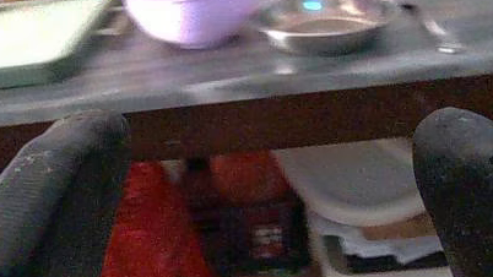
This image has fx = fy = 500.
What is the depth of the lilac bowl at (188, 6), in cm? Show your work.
True size: about 12.4 cm
Edges: (129, 13), (257, 0)
Size in the image = sqrt((257 - 129)^2 + (13 - 0)^2) = 129 px
Depth = focal length * true size / size in the image = 500 * 12.4 / 129 = 48.1 cm
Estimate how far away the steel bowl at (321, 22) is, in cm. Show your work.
True size: about 13.0 cm
Edges: (254, 22), (389, 22)
Size in the image = 389 - 254 = 135 px
Depth = focal length * true size / size in the image = 500 * 13.0 / 135 = 48.1 cm
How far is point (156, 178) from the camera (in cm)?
76.0
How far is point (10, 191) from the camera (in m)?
0.065
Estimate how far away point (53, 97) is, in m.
0.449
